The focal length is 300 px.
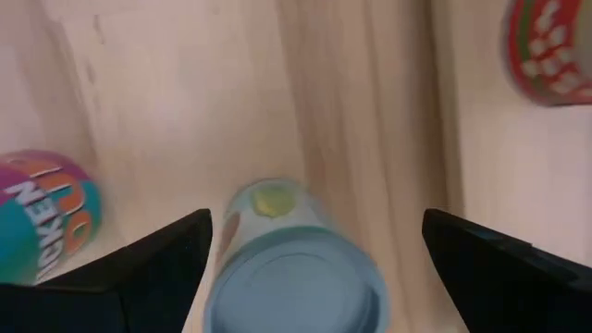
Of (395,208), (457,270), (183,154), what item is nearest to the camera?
(457,270)

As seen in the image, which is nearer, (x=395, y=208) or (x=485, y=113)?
(x=485, y=113)

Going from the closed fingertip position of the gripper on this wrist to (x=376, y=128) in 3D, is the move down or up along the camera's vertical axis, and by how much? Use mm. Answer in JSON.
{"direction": "up", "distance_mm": 42}

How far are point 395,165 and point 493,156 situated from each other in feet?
0.170

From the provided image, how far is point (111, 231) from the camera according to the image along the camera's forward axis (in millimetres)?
162

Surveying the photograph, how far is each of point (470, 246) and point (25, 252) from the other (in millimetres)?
158

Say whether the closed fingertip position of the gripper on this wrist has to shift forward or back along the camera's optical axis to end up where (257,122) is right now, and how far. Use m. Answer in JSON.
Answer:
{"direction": "forward", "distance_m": 0.057}

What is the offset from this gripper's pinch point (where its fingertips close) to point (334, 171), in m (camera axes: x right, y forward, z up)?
(0.012, 0.069, 0.016)

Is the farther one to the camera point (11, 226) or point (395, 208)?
point (395, 208)

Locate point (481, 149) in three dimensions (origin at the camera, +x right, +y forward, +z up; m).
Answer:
(0.091, 0.146, 0.009)

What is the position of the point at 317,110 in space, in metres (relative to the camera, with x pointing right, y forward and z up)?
(0.012, 0.171, 0.033)

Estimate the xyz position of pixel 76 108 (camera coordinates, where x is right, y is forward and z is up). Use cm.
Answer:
(-11.1, 15.0, 3.0)

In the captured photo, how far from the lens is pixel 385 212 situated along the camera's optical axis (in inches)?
7.36

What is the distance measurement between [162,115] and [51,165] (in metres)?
0.058

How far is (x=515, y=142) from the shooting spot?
0.149 m

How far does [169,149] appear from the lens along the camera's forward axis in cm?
16.1

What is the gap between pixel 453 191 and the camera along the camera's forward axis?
0.152 meters

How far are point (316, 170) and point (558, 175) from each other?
128 mm

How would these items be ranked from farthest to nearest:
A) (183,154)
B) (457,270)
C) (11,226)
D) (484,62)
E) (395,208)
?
(395,208) > (183,154) > (484,62) > (11,226) > (457,270)

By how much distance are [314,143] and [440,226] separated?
0.301ft

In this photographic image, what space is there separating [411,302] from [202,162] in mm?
164

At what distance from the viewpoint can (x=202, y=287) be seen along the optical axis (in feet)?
0.576

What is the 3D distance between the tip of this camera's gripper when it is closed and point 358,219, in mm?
82

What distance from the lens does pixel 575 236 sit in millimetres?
165

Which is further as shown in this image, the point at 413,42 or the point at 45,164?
the point at 413,42

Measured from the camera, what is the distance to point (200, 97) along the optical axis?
0.160 meters

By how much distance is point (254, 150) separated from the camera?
169mm
